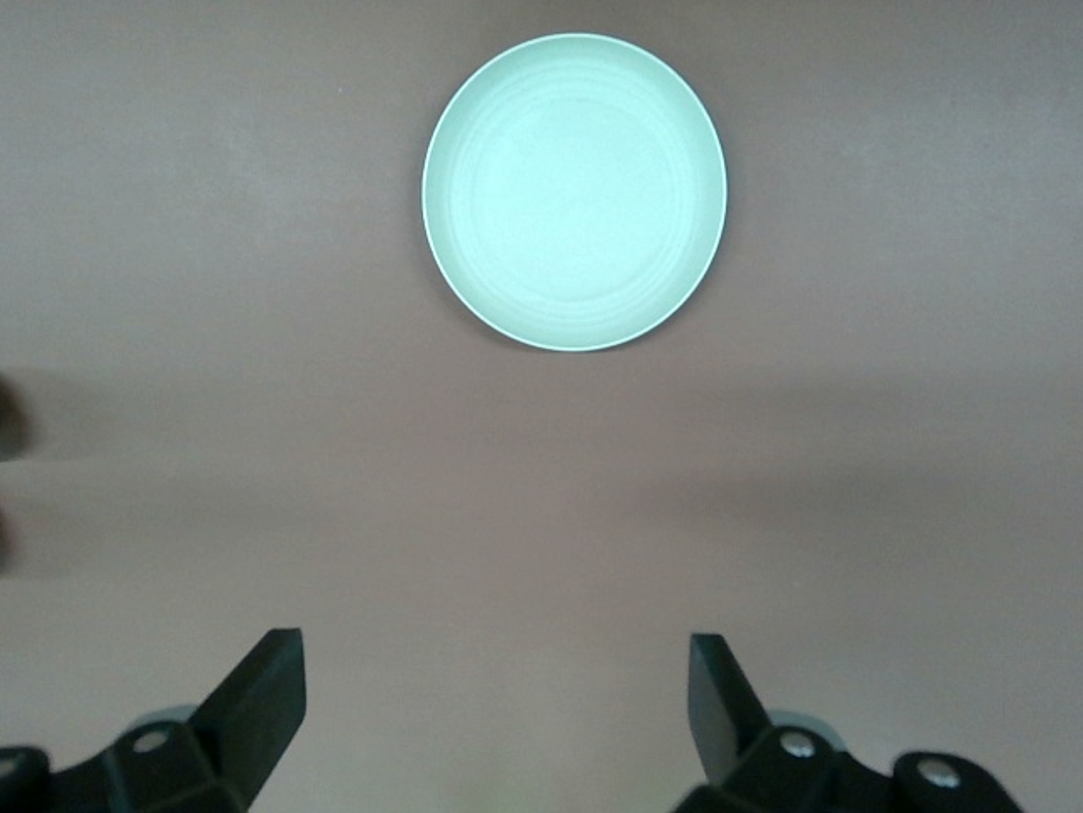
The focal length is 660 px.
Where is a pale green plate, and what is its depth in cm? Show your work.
Pixel: (572, 187)
Opposite edges: (575, 34), (575, 349)
Size in pixels = 349 - 34 = 315 px
Real size ≈ 22.6 cm
Distance = focal length × real size / size in pixels = 660 × 22.6 / 315 = 47.4 cm
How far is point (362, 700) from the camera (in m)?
0.617
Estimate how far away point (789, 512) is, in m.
0.564
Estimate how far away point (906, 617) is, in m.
0.585
